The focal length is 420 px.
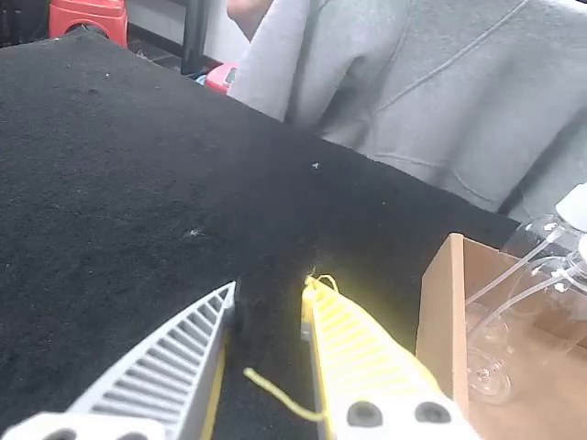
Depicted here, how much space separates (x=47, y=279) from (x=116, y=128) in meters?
0.191

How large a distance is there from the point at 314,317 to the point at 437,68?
527mm

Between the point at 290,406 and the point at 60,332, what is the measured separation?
0.442 feet

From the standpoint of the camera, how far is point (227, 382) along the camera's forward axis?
0.765ft

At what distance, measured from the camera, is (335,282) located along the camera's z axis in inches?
12.45

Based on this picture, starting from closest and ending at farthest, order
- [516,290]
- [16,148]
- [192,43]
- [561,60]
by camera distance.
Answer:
[516,290]
[16,148]
[561,60]
[192,43]

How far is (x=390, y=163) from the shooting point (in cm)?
65.2

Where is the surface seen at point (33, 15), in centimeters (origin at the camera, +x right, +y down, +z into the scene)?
(-108.2, -86.4, 179.5)

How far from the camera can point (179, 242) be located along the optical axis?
309 mm

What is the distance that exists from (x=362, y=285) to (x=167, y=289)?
5.74 inches

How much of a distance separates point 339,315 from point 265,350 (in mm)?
153

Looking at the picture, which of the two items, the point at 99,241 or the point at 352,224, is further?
the point at 352,224

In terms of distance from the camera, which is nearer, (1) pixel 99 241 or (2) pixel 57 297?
(2) pixel 57 297

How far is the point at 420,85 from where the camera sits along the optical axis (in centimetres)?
57.0

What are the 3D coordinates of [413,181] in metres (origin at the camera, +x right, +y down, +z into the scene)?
(0.148, -0.038, 0.475)

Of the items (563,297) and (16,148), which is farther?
(16,148)

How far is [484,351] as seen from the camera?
0.927 ft

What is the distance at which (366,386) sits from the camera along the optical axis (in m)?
0.089

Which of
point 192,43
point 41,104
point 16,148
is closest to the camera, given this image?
point 16,148

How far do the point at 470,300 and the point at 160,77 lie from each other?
0.423 m

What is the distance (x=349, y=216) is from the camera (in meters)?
0.389

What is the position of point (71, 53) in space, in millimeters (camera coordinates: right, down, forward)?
(-253, -192, 497)

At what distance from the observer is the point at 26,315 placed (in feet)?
0.777
